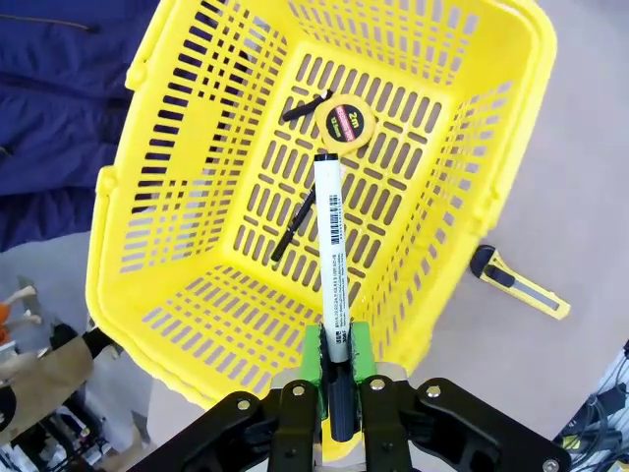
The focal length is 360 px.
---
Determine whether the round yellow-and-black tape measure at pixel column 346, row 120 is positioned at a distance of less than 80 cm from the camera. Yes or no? Yes
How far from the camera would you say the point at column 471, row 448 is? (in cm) 8 cm
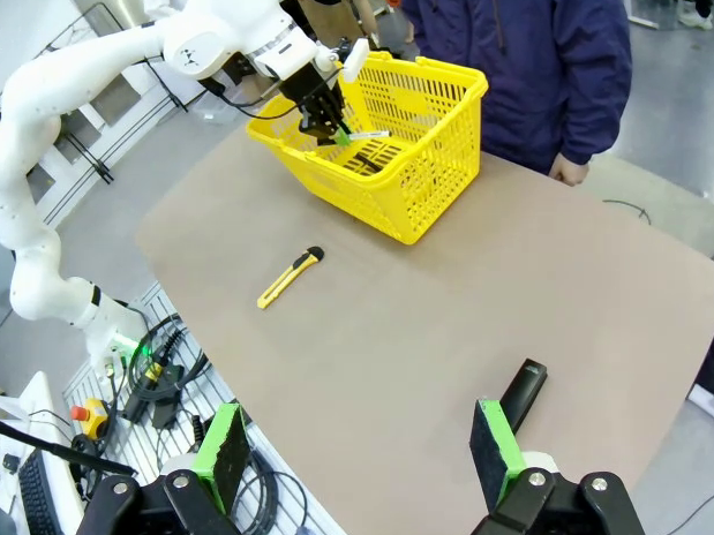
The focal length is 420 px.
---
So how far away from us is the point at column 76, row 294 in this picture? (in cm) 81 cm
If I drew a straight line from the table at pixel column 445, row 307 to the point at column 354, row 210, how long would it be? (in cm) 22 cm
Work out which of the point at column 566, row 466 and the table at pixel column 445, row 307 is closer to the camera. The point at column 566, row 466
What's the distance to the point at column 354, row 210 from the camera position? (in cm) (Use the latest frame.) 69 cm
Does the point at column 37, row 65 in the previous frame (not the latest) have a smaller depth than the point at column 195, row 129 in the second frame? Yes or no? Yes
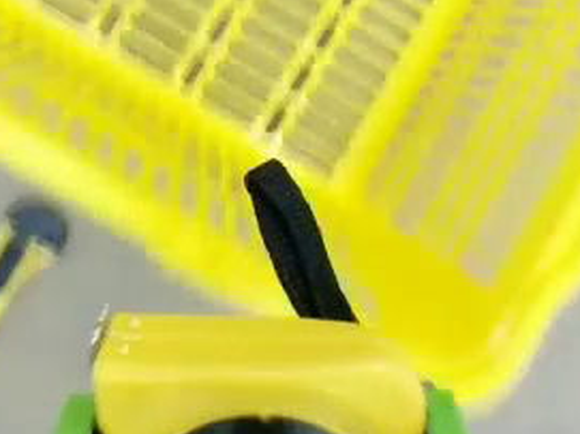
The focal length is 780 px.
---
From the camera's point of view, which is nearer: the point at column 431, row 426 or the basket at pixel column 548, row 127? The point at column 431, row 426
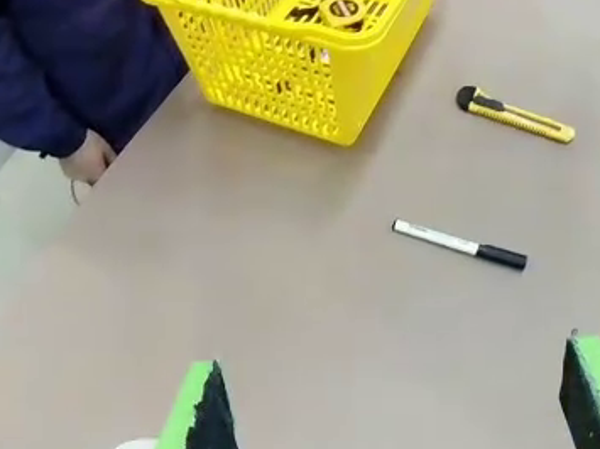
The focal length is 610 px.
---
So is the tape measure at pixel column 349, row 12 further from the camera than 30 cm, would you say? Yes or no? Yes
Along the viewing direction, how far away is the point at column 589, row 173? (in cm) 63 cm
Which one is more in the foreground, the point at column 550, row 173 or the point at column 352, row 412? The point at column 352, row 412
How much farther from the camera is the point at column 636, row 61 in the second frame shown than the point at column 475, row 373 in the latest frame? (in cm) 148 cm
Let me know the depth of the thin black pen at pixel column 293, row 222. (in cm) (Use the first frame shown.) 39 cm
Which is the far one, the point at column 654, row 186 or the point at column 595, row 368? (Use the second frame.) The point at column 654, row 186
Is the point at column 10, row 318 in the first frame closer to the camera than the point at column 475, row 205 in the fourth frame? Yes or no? No
